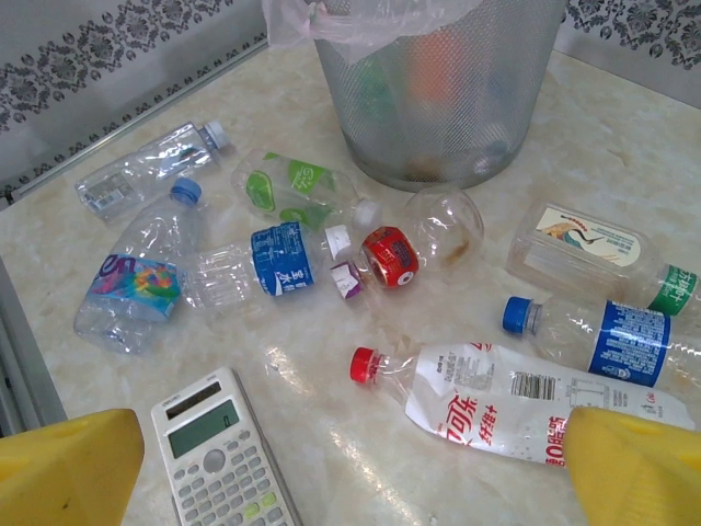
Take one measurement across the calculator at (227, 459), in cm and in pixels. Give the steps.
Actual span ≈ 8.2 cm
Edges: (169, 485), (267, 443)
Apparent span = √((267 − 169)² + (485 − 443)²) = 107 px
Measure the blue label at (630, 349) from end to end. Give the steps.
Actual span ≈ 5.3 cm
Edges: (623, 379), (640, 309)
Apparent span = √((640 − 623)² + (379 − 309)²) = 72 px
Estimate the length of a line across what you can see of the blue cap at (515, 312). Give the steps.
Actual span ≈ 2.9 cm
Edges: (511, 331), (520, 297)
Apparent span = √((520 − 511)² + (331 − 297)²) = 35 px
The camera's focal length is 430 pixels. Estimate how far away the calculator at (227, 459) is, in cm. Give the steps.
Distance = focal length × actual span / apparent span = 430 × 8.2 / 107 = 33.0 cm
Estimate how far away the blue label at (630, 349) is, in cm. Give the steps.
Distance = focal length × actual span / apparent span = 430 × 5.3 / 72 = 31.7 cm
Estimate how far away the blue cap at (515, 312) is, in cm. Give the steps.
Distance = focal length × actual span / apparent span = 430 × 2.9 / 35 = 35.6 cm
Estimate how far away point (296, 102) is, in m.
0.588
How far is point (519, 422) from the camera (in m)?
0.305
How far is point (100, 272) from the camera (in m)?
0.420
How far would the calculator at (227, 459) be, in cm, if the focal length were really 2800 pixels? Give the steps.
Distance = focal length × actual span / apparent span = 2800 × 8.2 / 107 = 214.6 cm
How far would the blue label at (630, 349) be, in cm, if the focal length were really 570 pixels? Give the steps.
Distance = focal length × actual span / apparent span = 570 × 5.3 / 72 = 42.0 cm
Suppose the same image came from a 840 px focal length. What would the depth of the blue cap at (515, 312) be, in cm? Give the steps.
Distance = focal length × actual span / apparent span = 840 × 2.9 / 35 = 69.6 cm
